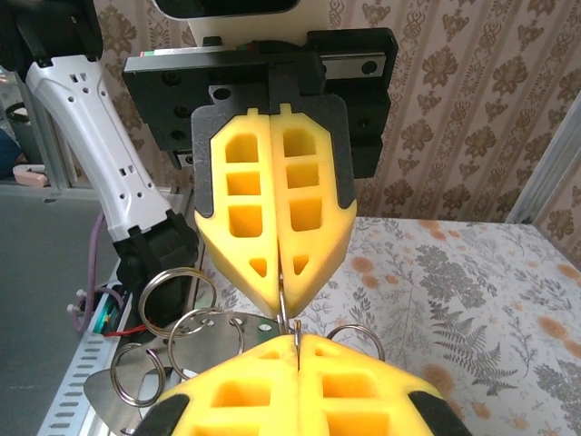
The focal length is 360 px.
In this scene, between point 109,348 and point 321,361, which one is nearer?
point 321,361

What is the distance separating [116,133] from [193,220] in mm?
289

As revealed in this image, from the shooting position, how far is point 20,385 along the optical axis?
15.34 inches

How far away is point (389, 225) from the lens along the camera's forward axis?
28.41 inches

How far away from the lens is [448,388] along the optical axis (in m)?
0.444

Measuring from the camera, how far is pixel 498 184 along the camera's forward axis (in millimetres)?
805

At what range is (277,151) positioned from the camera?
0.116 m

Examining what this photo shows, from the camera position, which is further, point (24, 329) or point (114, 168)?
point (24, 329)

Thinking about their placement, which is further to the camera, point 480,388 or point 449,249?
point 449,249

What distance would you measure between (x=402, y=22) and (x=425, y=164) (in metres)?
0.291

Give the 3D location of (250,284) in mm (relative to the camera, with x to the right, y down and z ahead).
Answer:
(-13, 20, 106)

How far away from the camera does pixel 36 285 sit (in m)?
0.502

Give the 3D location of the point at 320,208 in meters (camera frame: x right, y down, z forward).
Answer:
(0.009, -0.003, 0.114)

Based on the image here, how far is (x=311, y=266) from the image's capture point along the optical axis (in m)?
0.108

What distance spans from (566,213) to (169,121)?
884 mm

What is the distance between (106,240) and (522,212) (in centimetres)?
89.6

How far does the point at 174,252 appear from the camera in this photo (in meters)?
0.412
